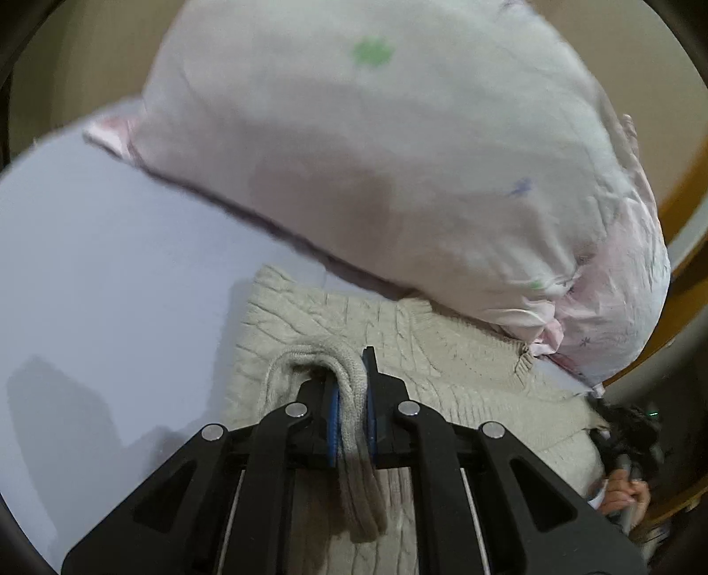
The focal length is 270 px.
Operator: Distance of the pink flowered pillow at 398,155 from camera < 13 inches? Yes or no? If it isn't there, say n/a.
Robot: Yes.
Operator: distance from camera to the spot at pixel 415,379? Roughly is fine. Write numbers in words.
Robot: Seven inches.
